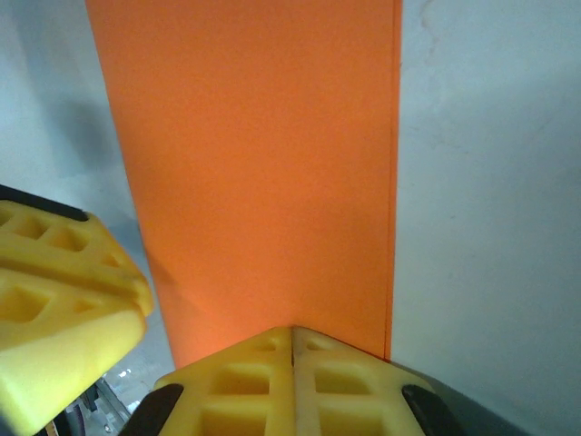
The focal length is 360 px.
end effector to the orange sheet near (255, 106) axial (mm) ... 9
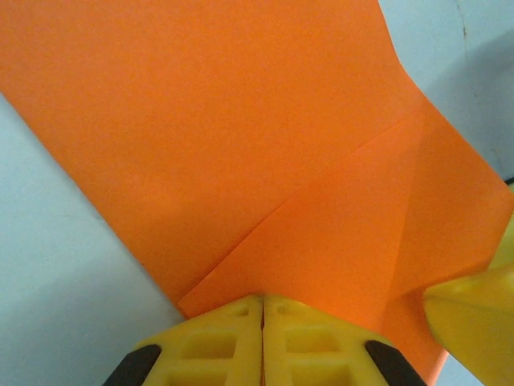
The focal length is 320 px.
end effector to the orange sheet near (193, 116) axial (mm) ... 10
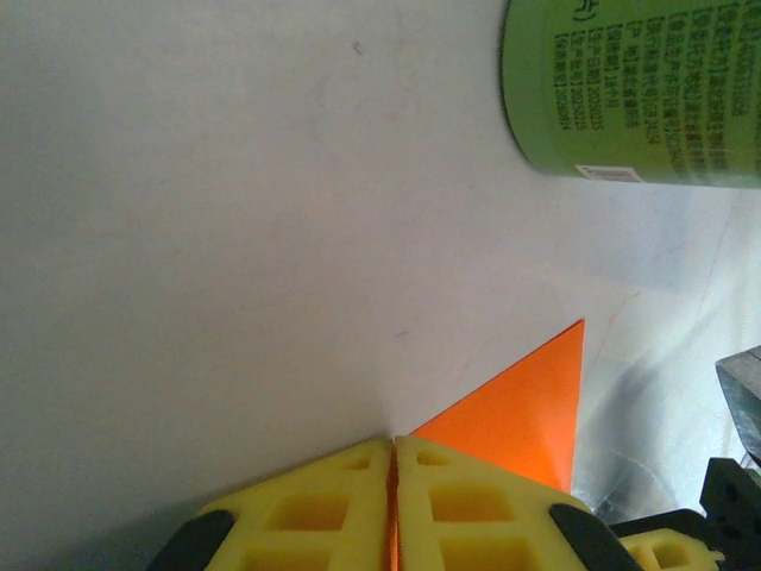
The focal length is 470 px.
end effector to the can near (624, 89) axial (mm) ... 12
